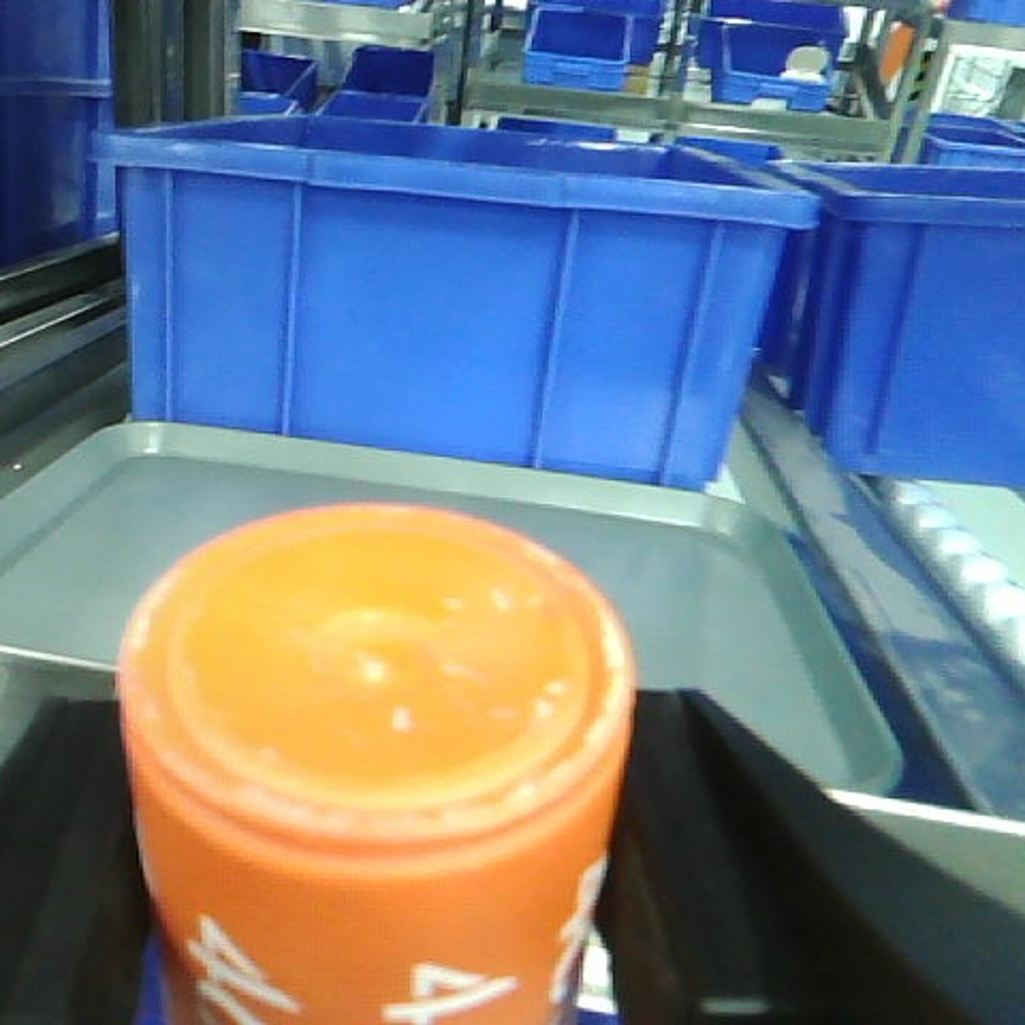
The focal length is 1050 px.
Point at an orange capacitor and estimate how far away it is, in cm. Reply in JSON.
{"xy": [368, 639], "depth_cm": 9.6}
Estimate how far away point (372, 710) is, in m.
0.088
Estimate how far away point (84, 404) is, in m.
0.677
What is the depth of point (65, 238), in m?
1.018
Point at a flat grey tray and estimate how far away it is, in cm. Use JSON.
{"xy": [84, 547], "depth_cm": 46.3}
